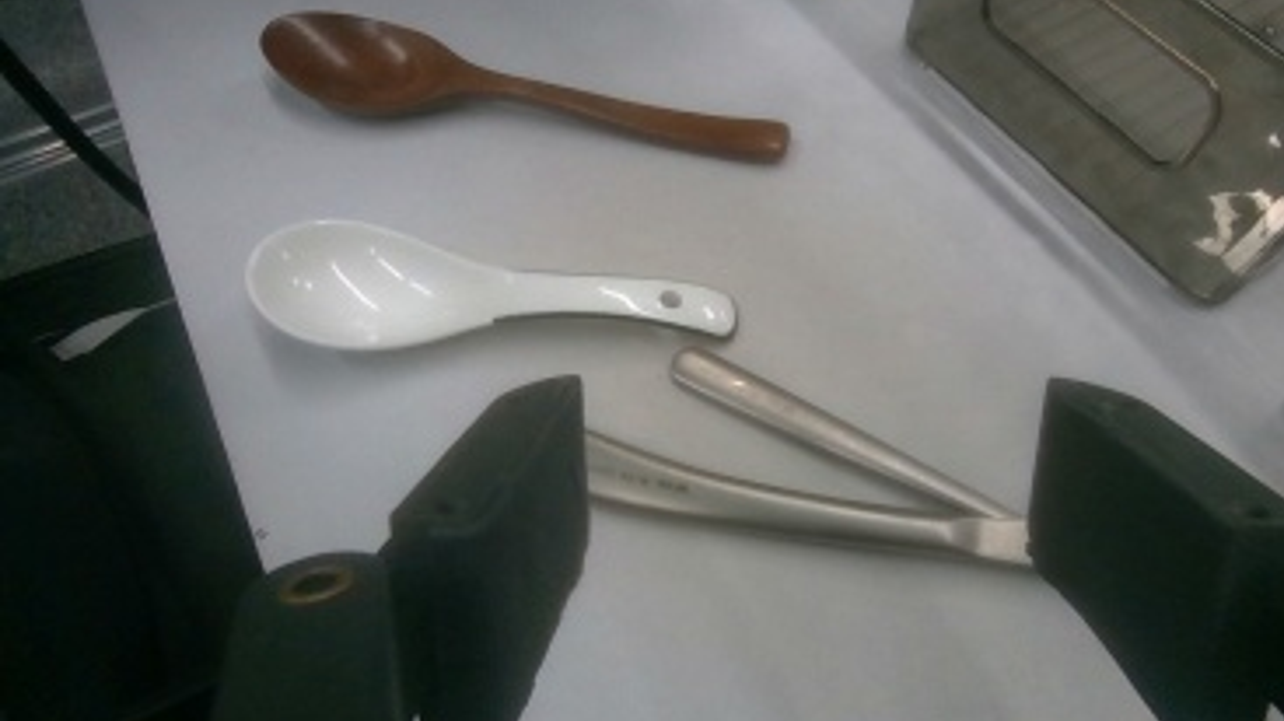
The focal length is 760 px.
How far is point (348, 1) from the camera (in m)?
0.292
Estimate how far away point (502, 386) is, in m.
0.216
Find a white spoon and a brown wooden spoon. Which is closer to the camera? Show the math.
White spoon: at (358, 288), depth ≈ 21.4 cm
Brown wooden spoon: at (362, 64), depth ≈ 25.2 cm
Depths: 21.4 < 25.2
Closer to the camera: white spoon
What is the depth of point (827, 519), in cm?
19.4
